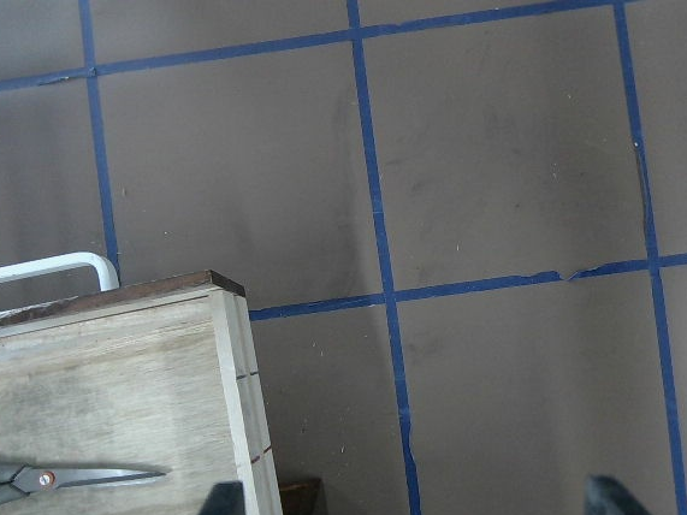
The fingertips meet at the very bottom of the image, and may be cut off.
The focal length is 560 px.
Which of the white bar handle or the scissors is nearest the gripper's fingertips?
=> the scissors
